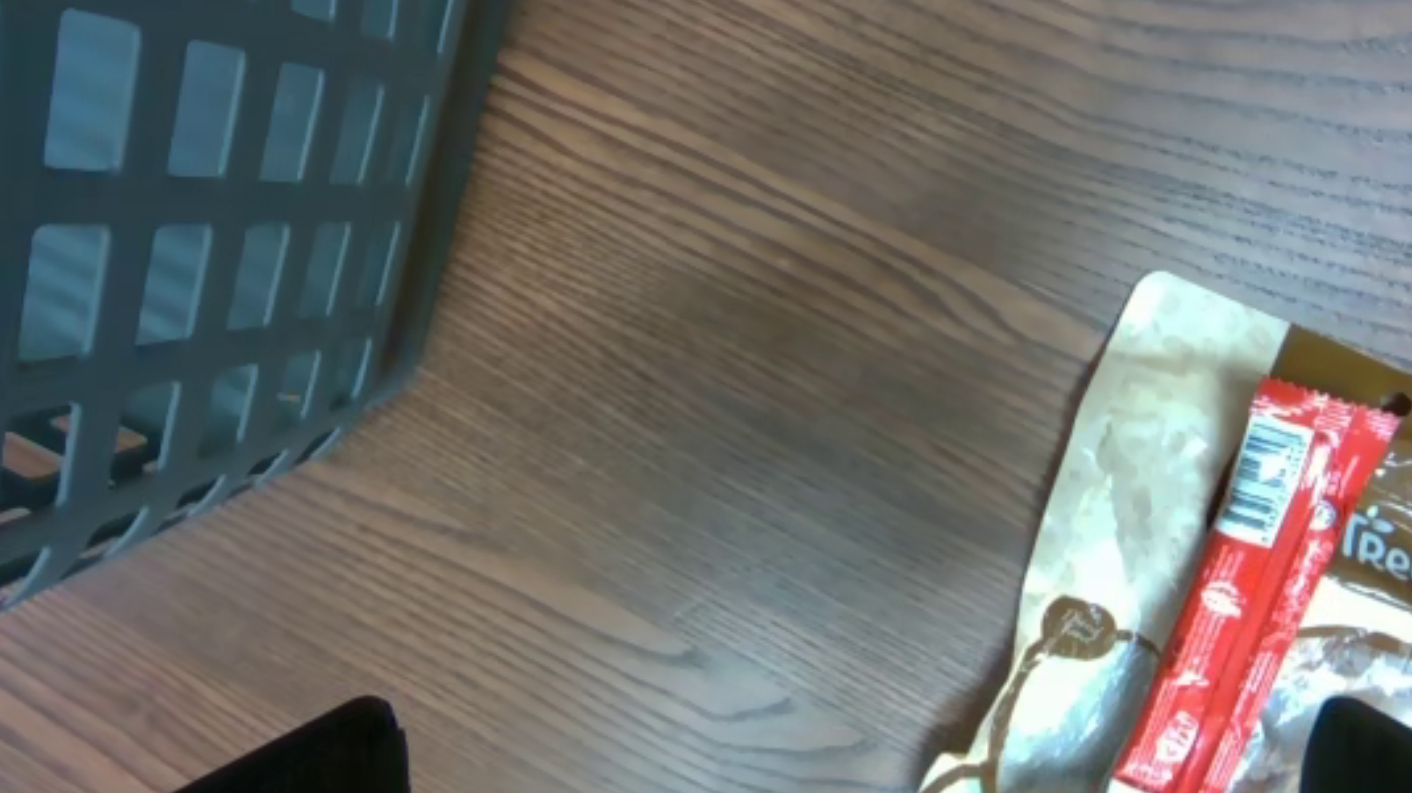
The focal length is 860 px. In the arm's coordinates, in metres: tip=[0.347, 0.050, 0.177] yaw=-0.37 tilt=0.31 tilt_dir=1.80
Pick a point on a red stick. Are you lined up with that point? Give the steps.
Red stick: pixel (1244, 615)
Spot straight below the gripper: (940, 439)
Gap right in the picture ≈ 0.085 m
Gap up in the picture ≈ -0.037 m
Picture right, in the arm's axes = (cos(yaw), sin(yaw)) = (cos(-0.37), sin(-0.37)) = (0.932, -0.362)
Picture up, in the arm's axes = (-sin(yaw), cos(yaw)) = (0.362, 0.932)
Move = gap right * picture right + gap up * picture up = 0.085 * (0.932, -0.362) + (-0.037) * (0.362, 0.932) = (0.066, -0.065) m
Target = tip + move = (0.347, 0.050) + (0.066, -0.065) = (0.413, -0.015) m
Length of the move = sqrt(0.066^2 + (-0.065)^2) = 0.093 m
Lined up (within 0.02 m)? 0.093 >= 0.02, so no
